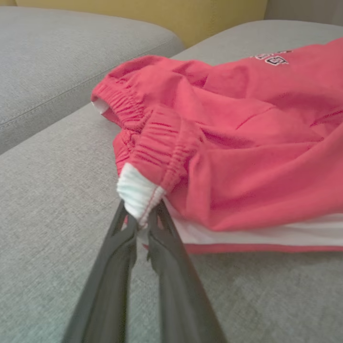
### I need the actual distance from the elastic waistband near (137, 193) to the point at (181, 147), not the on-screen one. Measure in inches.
I'd say 1.0 in.

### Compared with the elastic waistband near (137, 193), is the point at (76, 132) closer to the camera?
no

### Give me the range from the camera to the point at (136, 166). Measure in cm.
Maybe 8.4 cm.

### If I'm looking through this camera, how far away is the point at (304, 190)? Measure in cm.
Its depth is about 12.0 cm.

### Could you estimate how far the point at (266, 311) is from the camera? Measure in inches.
I'd estimate 4.1 in.

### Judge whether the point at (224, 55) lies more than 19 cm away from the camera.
yes

